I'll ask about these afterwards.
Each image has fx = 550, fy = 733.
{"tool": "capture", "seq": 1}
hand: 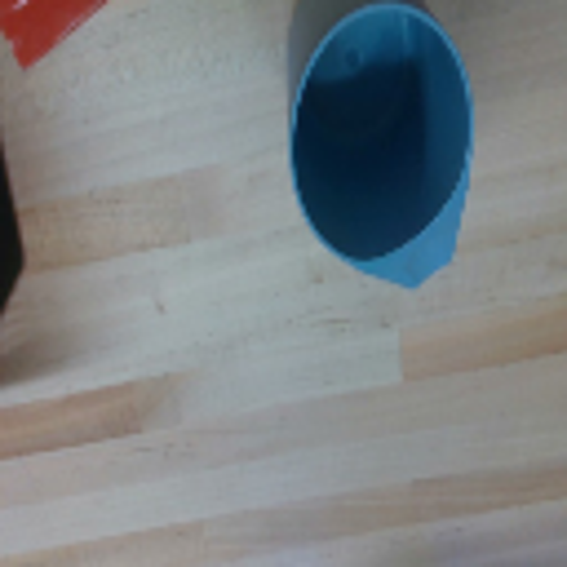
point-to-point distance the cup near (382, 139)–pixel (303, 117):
50 millimeters
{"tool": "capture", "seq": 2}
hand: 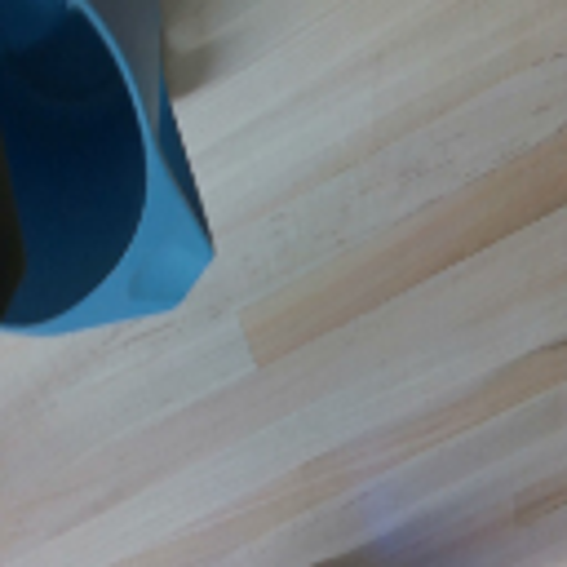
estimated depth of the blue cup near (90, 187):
212 millimeters
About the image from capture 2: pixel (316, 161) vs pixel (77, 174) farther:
Pixel (316, 161)
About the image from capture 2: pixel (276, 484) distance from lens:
368 millimeters
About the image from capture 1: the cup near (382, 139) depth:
332 millimeters
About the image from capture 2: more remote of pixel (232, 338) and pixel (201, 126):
Pixel (232, 338)
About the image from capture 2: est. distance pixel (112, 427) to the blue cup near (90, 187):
147 millimeters
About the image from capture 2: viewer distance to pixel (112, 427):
324 millimeters
